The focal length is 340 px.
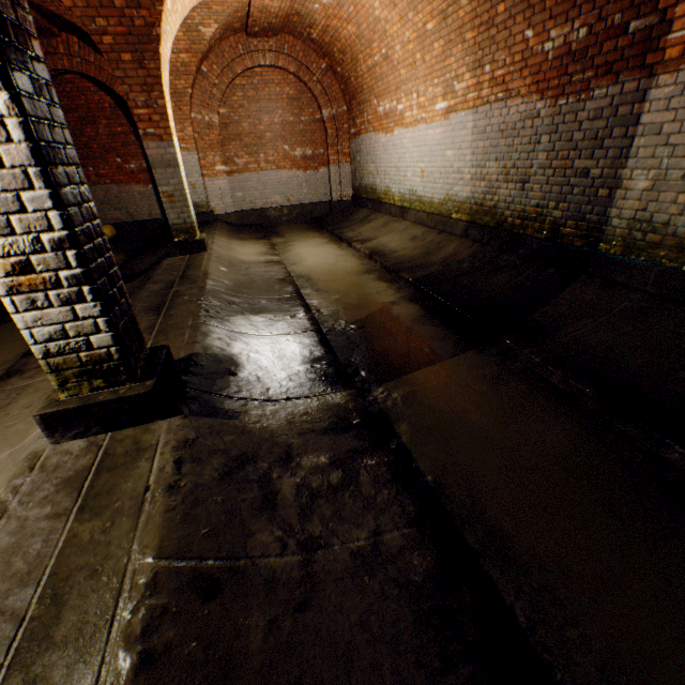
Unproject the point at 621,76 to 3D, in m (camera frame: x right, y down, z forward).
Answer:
(2.67, -2.55, 3.28)

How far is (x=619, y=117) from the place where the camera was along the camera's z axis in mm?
3377

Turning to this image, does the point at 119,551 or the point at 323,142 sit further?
the point at 323,142

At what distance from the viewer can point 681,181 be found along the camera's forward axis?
3.02 m

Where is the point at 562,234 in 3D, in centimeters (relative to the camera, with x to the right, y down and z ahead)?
(273, -133, 425)

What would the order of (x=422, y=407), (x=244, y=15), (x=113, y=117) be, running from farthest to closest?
(x=113, y=117) > (x=244, y=15) > (x=422, y=407)

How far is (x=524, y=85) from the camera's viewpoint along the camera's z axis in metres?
4.30

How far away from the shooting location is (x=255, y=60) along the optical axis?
9.24 meters

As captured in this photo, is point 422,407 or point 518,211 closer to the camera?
point 422,407

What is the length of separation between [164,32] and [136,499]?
6.45m

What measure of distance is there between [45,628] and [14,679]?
0.13m

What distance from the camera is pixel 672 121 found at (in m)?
2.99

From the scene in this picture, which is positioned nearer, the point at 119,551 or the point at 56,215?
the point at 119,551

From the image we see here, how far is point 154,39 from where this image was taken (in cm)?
488

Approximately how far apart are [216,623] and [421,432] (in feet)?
5.58

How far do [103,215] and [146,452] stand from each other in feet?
37.0

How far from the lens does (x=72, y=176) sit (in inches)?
70.0

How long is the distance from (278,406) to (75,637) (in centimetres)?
162

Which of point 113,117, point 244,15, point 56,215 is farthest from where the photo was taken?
point 113,117

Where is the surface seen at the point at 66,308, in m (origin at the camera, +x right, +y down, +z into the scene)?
(-1.46, -0.18, 1.82)

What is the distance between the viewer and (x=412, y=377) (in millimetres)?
3197

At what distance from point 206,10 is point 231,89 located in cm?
245

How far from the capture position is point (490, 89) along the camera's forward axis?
4.84m
